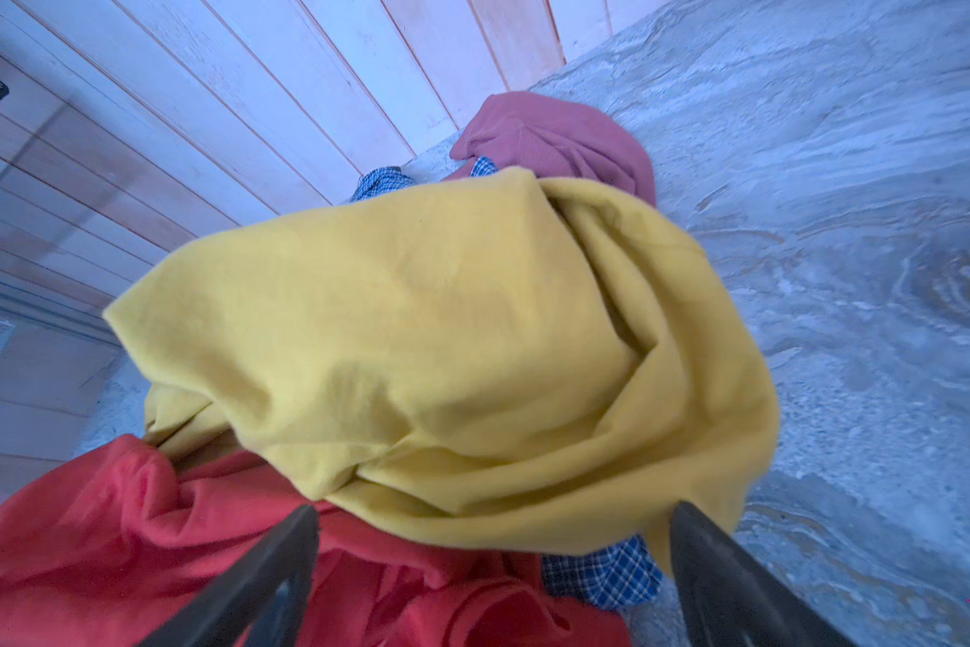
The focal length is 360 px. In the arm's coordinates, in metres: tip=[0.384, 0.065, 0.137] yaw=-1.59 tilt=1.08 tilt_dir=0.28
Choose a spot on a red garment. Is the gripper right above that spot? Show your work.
Red garment: pixel (120, 535)
Spot straight below the gripper: (517, 525)
Offset right in the picture ≈ -0.172 m
Offset up in the picture ≈ 0.001 m
Picture right, in the arm's axes = (cos(yaw), sin(yaw)) = (cos(-1.59), sin(-1.59)) = (-0.019, -1.000)
Picture up, in the arm's axes = (-sin(yaw), cos(yaw)) = (1.000, -0.019)
Move = offset right * picture right + offset up * picture up = -0.172 * (-0.019, -1.000) + 0.001 * (1.000, -0.019) = (0.004, 0.172) m
Goal = tip + move = (0.384, 0.065) + (0.004, 0.172) = (0.388, 0.237) m
Distance to move = sqrt(0.004^2 + 0.172^2) = 0.172 m
Lined up (within 0.02 m)? 0.172 >= 0.02, so no
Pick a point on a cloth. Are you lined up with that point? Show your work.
Cloth: pixel (612, 578)
Spot straight below the gripper: (517, 525)
Offset right in the picture ≈ 0.005 m
Offset up in the picture ≈ -0.017 m
Picture right, in the arm's axes = (cos(yaw), sin(yaw)) = (cos(-1.59), sin(-1.59)) = (-0.019, -1.000)
Picture up, in the arm's axes = (-sin(yaw), cos(yaw)) = (1.000, -0.019)
Move = offset right * picture right + offset up * picture up = 0.005 * (-0.019, -1.000) + (-0.017) * (1.000, -0.019) = (-0.017, -0.005) m
Goal = tip + move = (0.384, 0.065) + (-0.017, -0.005) = (0.367, 0.060) m
Distance to move = sqrt((-0.017)^2 + (-0.005)^2) = 0.018 m
Lined up (within 0.02 m)? 0.018 < 0.02, so yes
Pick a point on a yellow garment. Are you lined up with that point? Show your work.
Yellow garment: pixel (493, 371)
Spot straight below the gripper: (517, 525)
Offset right in the picture ≈ 0.002 m
Offset up in the picture ≈ 0.039 m
Picture right, in the arm's axes = (cos(yaw), sin(yaw)) = (cos(-1.59), sin(-1.59)) = (-0.019, -1.000)
Picture up, in the arm's axes = (-sin(yaw), cos(yaw)) = (1.000, -0.019)
Move = offset right * picture right + offset up * picture up = 0.002 * (-0.019, -1.000) + 0.039 * (1.000, -0.019) = (0.039, -0.003) m
Goal = tip + move = (0.384, 0.065) + (0.039, -0.003) = (0.423, 0.062) m
Distance to move = sqrt(0.039^2 + (-0.003)^2) = 0.039 m
Lined up (within 0.02 m)? 0.039 >= 0.02, so no
